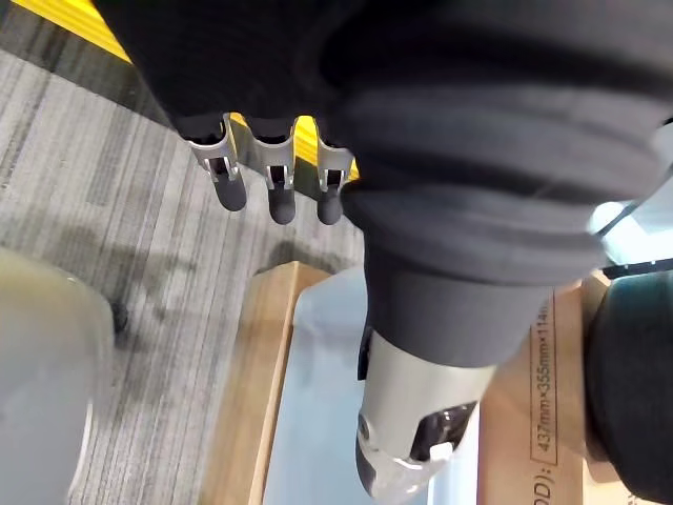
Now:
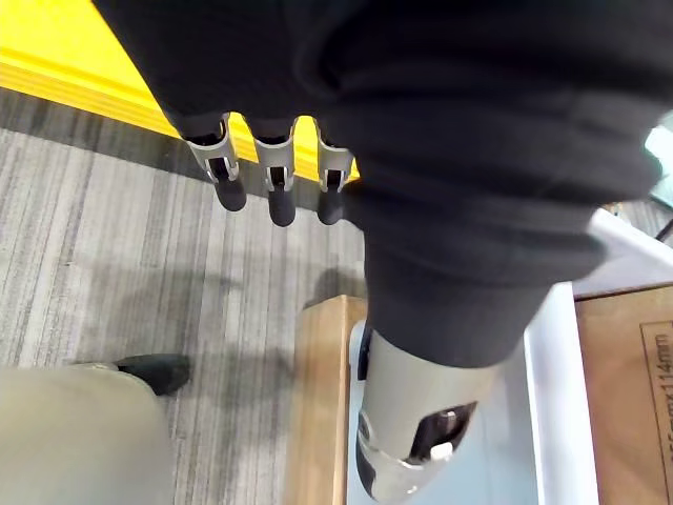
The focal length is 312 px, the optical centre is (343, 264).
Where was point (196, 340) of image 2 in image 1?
[138, 289]
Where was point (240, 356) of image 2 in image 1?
[183, 310]
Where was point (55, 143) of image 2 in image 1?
[8, 54]
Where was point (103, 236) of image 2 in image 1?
[48, 163]
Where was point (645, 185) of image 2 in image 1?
on the gripper
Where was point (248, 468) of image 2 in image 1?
[178, 421]
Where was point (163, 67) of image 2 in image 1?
on the gripper
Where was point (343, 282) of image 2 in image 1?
[298, 255]
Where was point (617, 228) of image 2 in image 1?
hidden
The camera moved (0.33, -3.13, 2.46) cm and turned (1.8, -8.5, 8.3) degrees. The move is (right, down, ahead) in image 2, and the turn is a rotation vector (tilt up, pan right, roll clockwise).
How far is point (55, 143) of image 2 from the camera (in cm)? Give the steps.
In image 1: (8, 54)
Lens distortion: too large to triangulate
Depth ≈ 52.8 cm
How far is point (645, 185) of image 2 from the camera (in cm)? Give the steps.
In image 1: it moves with the camera, so can't triangulate
Depth ≈ 5.5 cm
